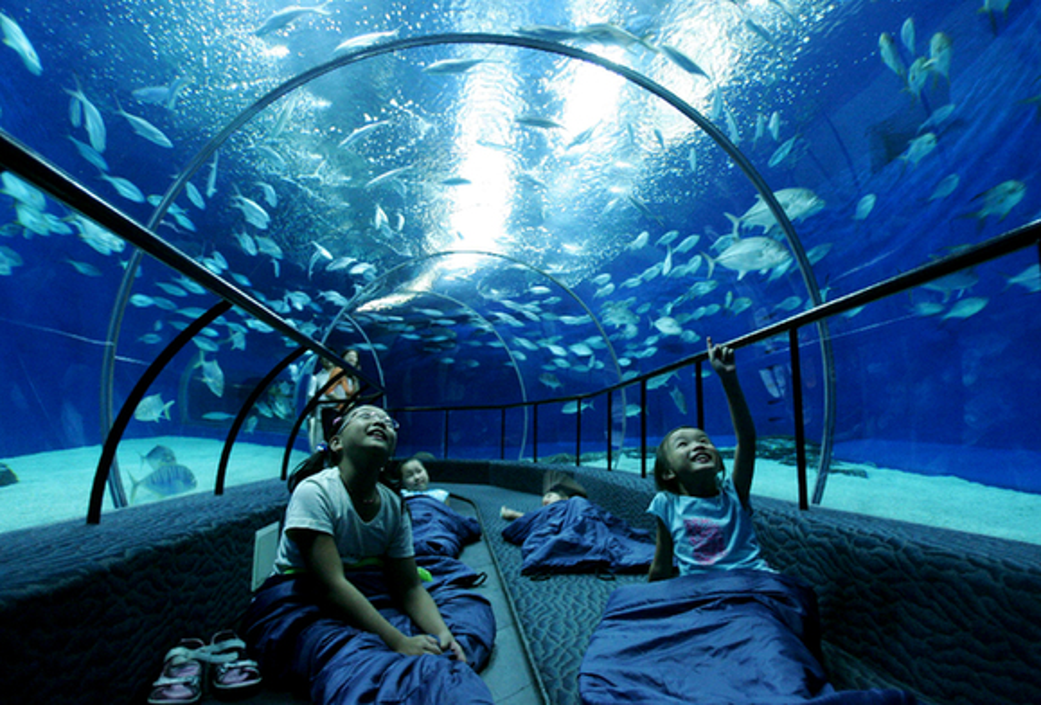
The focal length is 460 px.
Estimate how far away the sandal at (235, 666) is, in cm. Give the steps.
Endpoints: (231, 630), (231, 694)
Real size ≈ 19.9 cm
Apparent size = 694 - 630 = 64 px
Distance from the camera = focal length * real size / apparent size = 460 * 19.9 / 64 = 143.0 cm
